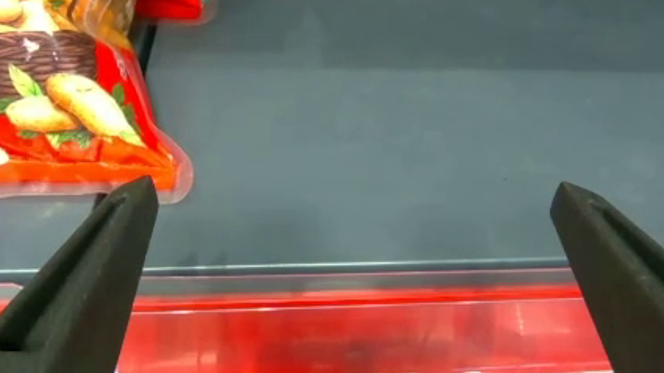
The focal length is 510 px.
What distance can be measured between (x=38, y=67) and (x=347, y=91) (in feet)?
0.442

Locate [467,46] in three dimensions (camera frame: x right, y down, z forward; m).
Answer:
(0.075, -0.078, 0.291)

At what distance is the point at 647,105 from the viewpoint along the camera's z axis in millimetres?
267

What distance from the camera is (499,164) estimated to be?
229 mm

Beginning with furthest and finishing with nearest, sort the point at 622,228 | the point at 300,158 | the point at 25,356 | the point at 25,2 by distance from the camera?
the point at 300,158
the point at 25,2
the point at 622,228
the point at 25,356

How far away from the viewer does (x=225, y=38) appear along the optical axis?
27.6cm

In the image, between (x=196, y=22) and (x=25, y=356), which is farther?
(x=196, y=22)

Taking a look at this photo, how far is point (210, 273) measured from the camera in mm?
178

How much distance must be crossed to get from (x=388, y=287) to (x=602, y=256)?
0.292 ft

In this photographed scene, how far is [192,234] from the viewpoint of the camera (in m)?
0.190

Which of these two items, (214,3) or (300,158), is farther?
(214,3)

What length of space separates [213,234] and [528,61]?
198 millimetres

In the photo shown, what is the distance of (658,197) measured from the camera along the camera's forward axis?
0.224m

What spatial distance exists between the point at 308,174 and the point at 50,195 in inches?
4.00

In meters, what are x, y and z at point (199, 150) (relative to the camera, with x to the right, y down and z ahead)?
(-0.057, -0.015, 0.219)

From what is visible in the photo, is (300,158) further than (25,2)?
Yes

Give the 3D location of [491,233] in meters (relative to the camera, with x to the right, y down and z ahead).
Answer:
(0.063, 0.019, 0.203)

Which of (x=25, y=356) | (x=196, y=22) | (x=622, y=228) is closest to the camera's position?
(x=25, y=356)

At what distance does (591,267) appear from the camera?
0.111 meters

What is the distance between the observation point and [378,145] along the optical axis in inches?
9.08

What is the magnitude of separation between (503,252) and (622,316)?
98 mm

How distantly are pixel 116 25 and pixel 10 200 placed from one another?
83mm

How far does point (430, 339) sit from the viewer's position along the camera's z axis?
18.6cm
